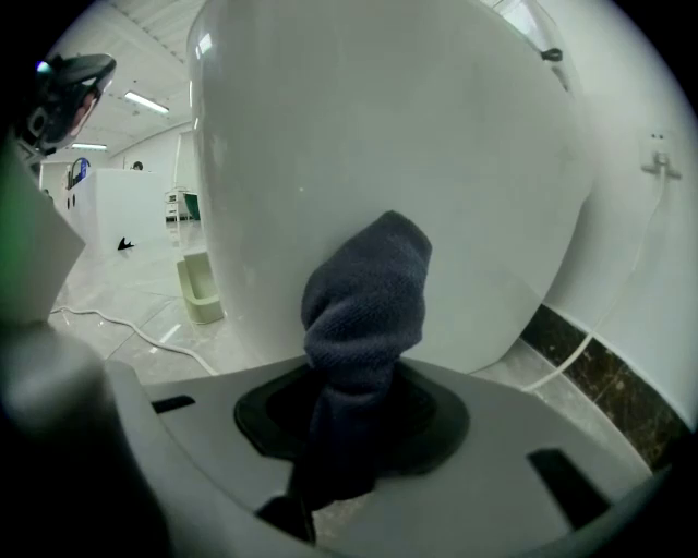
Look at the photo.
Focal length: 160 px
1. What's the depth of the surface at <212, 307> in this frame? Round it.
10 in from the camera.
